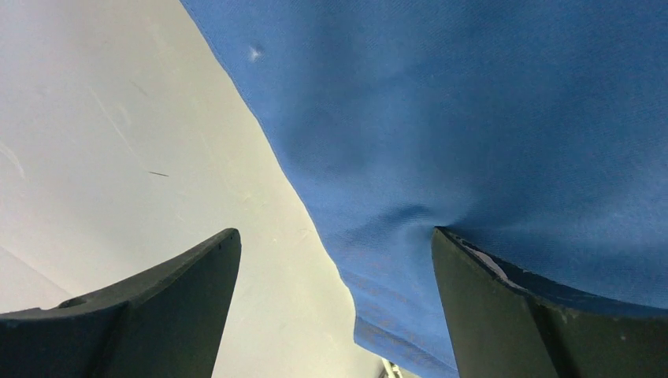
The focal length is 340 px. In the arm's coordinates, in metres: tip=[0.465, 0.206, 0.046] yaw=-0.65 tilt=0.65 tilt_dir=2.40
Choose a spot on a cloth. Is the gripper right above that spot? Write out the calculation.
Cloth: at (460, 114)
Where the gripper would land: (354, 211)
Offset right in the image ~ 0.033 m
Offset up in the image ~ 0.065 m
Image right, in the arm's axes = (cos(yaw), sin(yaw)) = (cos(-0.65), sin(-0.65)) = (0.796, -0.605)
Image up, in the arm's axes = (-sin(yaw), cos(yaw)) = (0.605, 0.796)
Move = offset right * image right + offset up * image up = 0.033 * (0.796, -0.605) + 0.065 * (0.605, 0.796) = (0.066, 0.032) m
Target = tip + move = (0.465, 0.206) + (0.066, 0.032) = (0.531, 0.238) m
Length of the move = sqrt(0.066**2 + 0.032**2) = 0.073 m
Lined up (within 0.02 m)? 0.073 >= 0.02, so no
